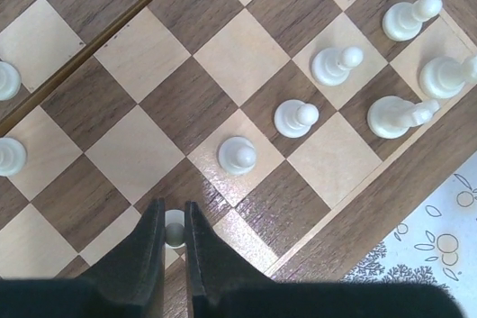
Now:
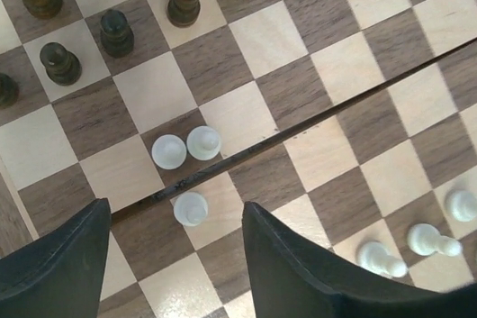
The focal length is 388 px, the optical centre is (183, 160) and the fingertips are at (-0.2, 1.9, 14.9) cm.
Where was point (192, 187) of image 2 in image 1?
[6, 133]
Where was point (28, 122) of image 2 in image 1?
out of view
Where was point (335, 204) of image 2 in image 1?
[175, 107]
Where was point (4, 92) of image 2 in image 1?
out of view
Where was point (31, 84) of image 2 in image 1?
out of view
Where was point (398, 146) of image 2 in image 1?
[233, 20]
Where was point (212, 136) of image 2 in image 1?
[7, 71]
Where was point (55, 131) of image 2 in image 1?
out of view
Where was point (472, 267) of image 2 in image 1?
[367, 136]
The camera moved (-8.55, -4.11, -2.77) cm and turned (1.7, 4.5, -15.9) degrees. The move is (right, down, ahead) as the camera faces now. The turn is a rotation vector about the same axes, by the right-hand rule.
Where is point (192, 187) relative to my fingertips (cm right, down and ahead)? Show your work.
In image 1: (6, 133)
Lens distortion: small
With the camera's turn undone = (6, 133) rotated by (-1.7, -4.5, 15.9) degrees = (-18, 90)
Parallax in x = -18 - 192 = -210 px
Pixels from centre = -18 - 183 = -201 px
Depth = (focal length * move right - pixels from centre * move ahead) / parallax = (388 * (-8.55) - (-201) * (-2.77)) / (-210) = (-3317.4 - 556.77) / (-210) = -3874.17 / (-210) = 18.4 cm
Right of the camera = (x - centre x) * depth / focal length = (192 - 183) * 18.4 / 388 = 0.4 cm
Down from the camera = (y - centre y) * depth / focal length = (187 - 160) * 18.4 / 388 = 1.3 cm
Offset = (right, down, depth) - fingertips = (0.4, 1.3, 18.4) - (-0.2, 1.9, 14.9) = (0.6, -0.6, 3.5) cm
Between the fingers? no
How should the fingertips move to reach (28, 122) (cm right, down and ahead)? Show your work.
In image 1: out of view, so can't triangulate
Estimated depth: about 17.6 cm
Right of the camera = (x - centre x) * depth / focal length = (28 - 183) * 17.6 / 388 = -7.0 cm
Down from the camera = (y - centre y) * depth / focal length = (122 - 160) * 17.6 / 388 = -1.7 cm
Offset = (right, down, depth) - fingertips = (-7.0, -1.7, 17.6) - (-0.2, 1.9, 14.9) = (-6.8, -3.6, 2.7) cm
Between the fingers? no
